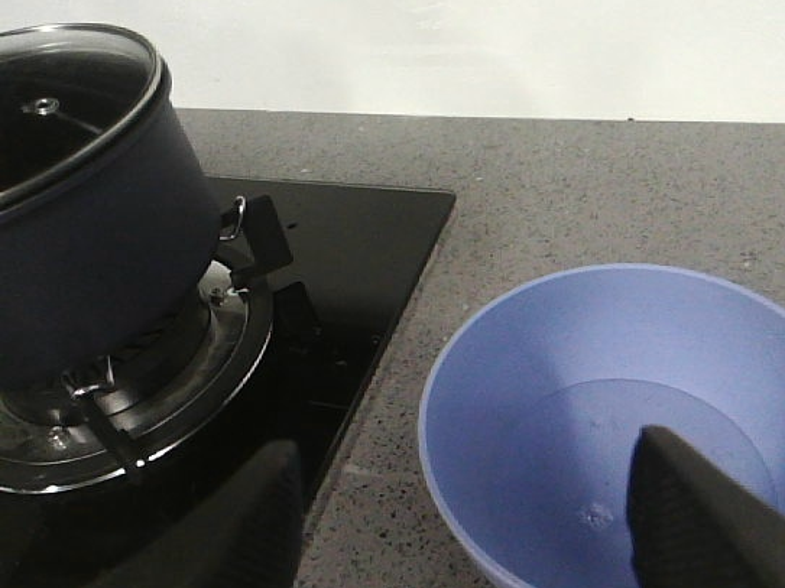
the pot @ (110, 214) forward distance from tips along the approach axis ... 17.5 centimetres
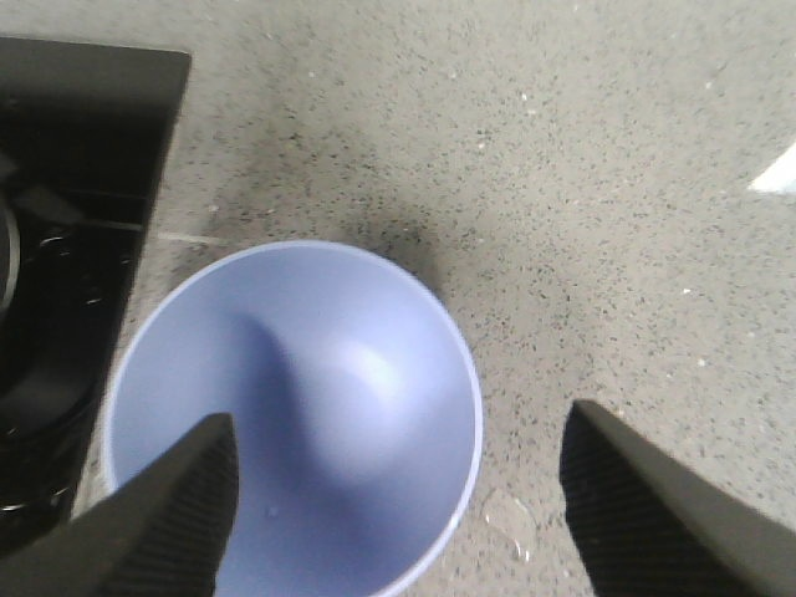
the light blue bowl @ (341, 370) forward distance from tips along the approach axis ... 17.4 centimetres
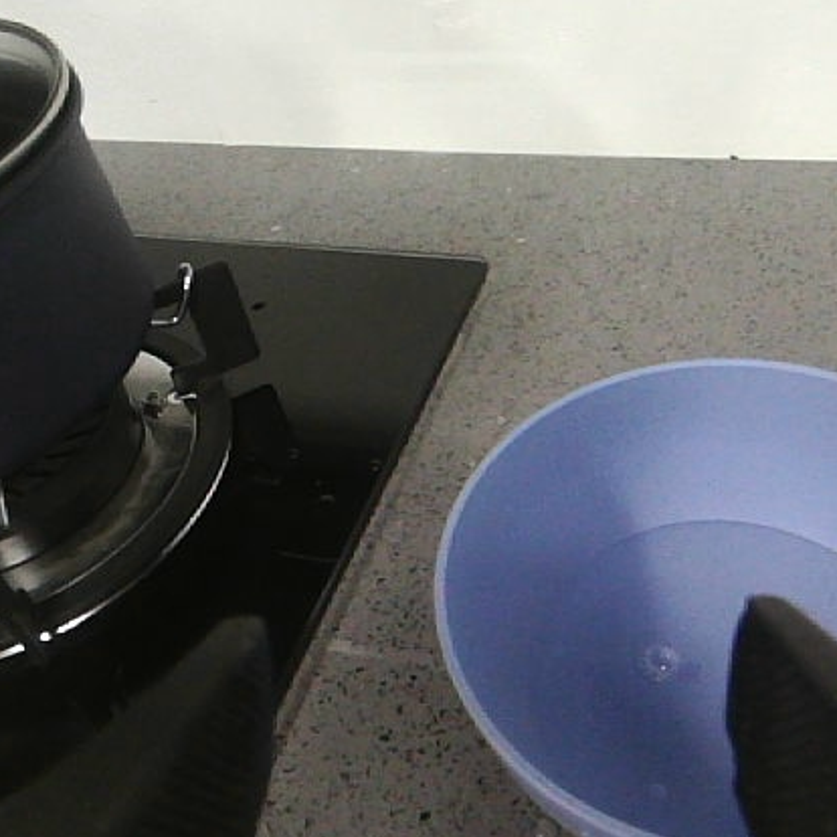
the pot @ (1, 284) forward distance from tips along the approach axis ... 17.5 centimetres
